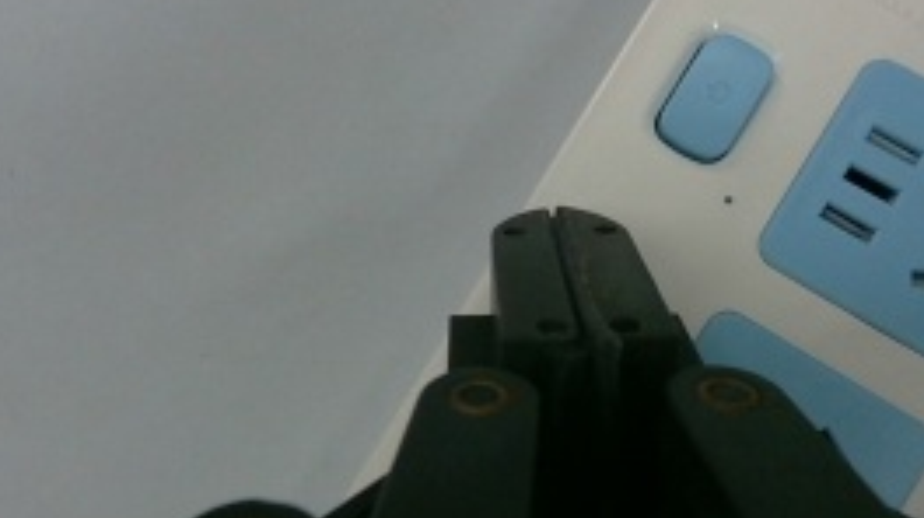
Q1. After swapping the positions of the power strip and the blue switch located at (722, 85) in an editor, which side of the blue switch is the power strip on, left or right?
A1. Left.

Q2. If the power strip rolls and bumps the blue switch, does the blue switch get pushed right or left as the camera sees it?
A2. Left.

